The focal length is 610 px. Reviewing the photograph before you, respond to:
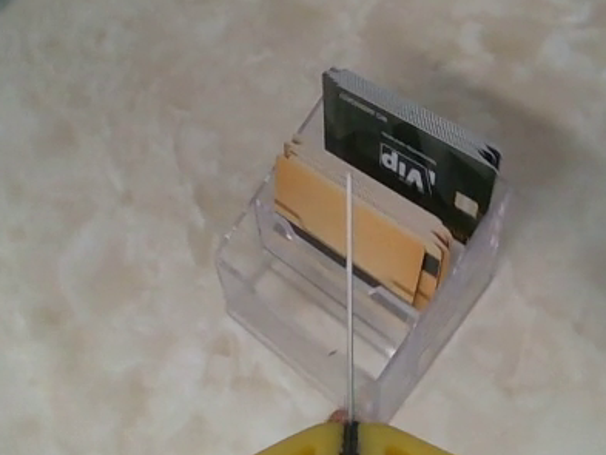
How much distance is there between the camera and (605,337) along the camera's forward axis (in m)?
0.266

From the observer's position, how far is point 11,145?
43.7cm

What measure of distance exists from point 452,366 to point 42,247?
0.262m

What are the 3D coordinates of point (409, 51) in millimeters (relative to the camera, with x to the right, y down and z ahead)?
(65, -107, 366)

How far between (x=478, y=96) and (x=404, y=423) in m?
0.183

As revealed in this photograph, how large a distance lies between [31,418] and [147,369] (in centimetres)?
7.2

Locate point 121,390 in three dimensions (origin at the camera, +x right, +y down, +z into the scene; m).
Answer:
(-0.097, 0.088, 0.332)

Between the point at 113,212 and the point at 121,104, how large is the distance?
0.274 feet

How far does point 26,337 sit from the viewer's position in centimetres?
36.6

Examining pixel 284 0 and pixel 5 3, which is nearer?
pixel 284 0

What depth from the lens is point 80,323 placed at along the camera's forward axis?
1.176 ft

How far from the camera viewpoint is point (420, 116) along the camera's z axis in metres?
0.250

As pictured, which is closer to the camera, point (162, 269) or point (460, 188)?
point (460, 188)

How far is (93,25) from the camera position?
0.465 metres

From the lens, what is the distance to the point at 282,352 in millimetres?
312

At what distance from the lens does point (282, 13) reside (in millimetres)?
412

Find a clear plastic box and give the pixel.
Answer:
(366,269)

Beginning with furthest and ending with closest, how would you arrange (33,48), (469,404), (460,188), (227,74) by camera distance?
(33,48), (227,74), (469,404), (460,188)
